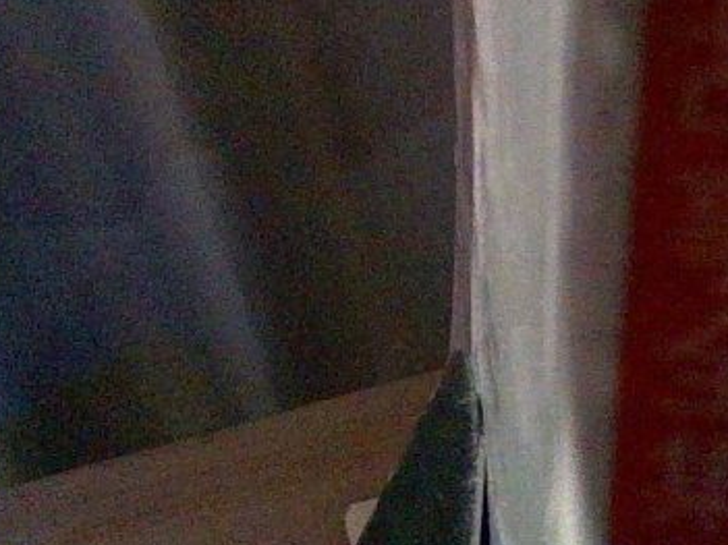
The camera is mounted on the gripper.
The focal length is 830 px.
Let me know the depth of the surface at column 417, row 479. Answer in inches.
The camera is 3 in from the surface at column 417, row 479.

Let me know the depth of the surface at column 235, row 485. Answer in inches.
The camera is 13 in from the surface at column 235, row 485.

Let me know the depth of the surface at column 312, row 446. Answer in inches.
The camera is 13 in from the surface at column 312, row 446.

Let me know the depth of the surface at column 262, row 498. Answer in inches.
The camera is 12 in from the surface at column 262, row 498.

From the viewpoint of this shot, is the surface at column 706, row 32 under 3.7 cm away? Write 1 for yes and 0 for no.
0

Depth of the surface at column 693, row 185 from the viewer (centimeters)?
Roughly 7 cm.

